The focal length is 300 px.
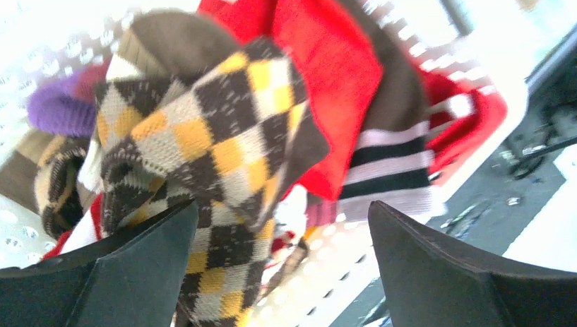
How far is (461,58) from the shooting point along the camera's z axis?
19.8 cm

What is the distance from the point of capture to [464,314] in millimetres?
70

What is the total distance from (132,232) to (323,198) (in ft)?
0.39

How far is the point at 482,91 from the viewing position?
202 mm

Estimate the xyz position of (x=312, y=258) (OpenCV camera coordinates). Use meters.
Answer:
(0.018, 0.071, 0.227)

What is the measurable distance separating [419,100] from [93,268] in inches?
7.79

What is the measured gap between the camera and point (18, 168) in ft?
0.63

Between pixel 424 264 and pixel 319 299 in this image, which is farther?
pixel 319 299

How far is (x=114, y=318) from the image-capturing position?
77 millimetres

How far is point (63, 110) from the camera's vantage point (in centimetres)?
15.2

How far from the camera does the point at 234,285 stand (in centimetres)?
15.8

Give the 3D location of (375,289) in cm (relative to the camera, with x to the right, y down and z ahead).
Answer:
(8.3, 12.0, 28.7)

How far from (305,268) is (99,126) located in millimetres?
164

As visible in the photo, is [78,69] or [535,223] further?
[535,223]

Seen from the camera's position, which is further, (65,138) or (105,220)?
(65,138)

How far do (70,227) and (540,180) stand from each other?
41.0 centimetres

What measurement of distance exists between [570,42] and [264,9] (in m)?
0.33

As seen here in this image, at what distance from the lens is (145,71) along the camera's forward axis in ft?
0.47

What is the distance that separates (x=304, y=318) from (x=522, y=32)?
1.080 feet

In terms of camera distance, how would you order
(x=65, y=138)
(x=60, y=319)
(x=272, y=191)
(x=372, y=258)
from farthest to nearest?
(x=372, y=258)
(x=65, y=138)
(x=272, y=191)
(x=60, y=319)

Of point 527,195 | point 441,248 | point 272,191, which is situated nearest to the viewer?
point 441,248

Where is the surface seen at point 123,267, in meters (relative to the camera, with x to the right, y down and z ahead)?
(-0.045, 0.028, 0.082)

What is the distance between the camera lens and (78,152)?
0.14 m
